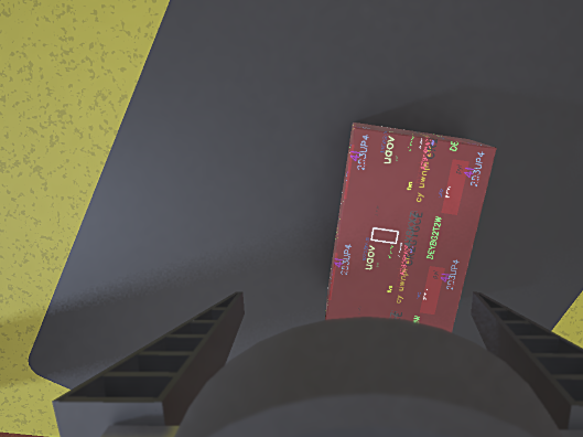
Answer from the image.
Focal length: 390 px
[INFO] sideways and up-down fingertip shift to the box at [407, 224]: 32 millimetres to the right, then 4 millimetres up
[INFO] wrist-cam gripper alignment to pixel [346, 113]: 5 millimetres to the left, then 68 millimetres up
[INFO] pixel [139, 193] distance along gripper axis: 140 millimetres
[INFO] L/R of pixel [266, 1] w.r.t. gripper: Left
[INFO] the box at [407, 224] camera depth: 236 millimetres
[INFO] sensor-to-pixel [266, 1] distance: 257 millimetres
